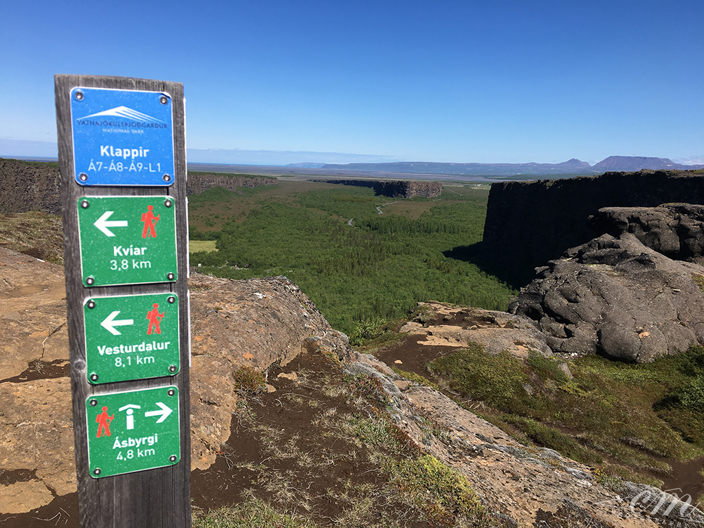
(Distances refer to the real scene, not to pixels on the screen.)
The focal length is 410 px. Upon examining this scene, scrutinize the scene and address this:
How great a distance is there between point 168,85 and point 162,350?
5.17ft

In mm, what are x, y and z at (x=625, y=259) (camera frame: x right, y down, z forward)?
(15668, -256, 23656)

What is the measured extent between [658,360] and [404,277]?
82.3 feet

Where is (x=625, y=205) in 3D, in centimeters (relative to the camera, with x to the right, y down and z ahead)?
(2210, -469, 3328)

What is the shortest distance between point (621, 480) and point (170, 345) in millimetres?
10422

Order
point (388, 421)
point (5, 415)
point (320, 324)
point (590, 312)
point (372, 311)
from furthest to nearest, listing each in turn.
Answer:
point (372, 311)
point (590, 312)
point (320, 324)
point (388, 421)
point (5, 415)

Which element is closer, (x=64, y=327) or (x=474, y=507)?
(x=474, y=507)

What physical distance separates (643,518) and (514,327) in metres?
13.3

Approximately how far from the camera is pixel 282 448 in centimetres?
590

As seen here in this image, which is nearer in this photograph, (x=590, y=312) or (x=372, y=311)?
(x=590, y=312)

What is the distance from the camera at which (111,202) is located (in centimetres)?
233

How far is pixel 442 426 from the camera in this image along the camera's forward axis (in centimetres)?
910

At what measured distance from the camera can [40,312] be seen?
26.6 ft

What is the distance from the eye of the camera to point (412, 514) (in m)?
5.09

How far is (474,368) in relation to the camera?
16.3 meters

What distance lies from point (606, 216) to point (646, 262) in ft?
20.3

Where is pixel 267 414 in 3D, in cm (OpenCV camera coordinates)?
(-136, 243, 665)

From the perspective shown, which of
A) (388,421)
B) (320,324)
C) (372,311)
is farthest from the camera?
(372,311)

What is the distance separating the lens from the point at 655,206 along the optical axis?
3041 centimetres

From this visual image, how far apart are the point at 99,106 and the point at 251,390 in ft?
18.9

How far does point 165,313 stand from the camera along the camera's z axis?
2.51 metres

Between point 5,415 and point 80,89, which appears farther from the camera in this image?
point 5,415

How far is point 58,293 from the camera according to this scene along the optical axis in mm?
9992
